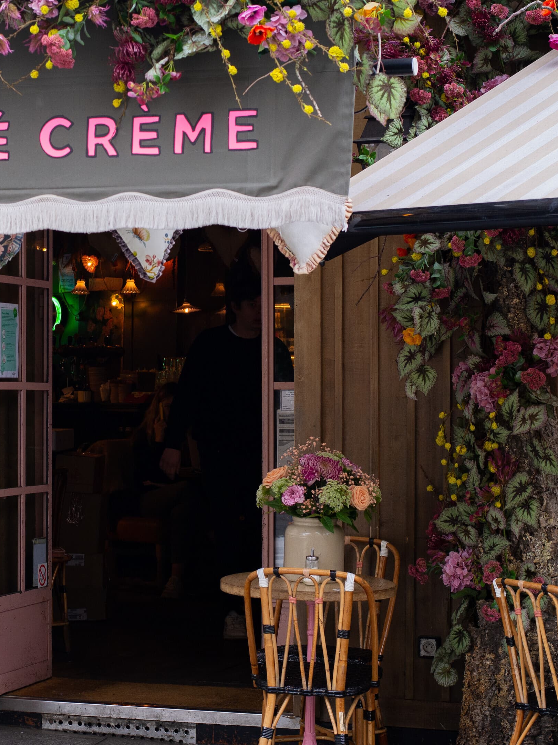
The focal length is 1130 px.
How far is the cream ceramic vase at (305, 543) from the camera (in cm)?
425.0
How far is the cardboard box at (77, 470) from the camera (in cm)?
669.5
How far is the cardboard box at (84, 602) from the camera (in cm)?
668.0
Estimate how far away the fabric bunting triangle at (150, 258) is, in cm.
432.4
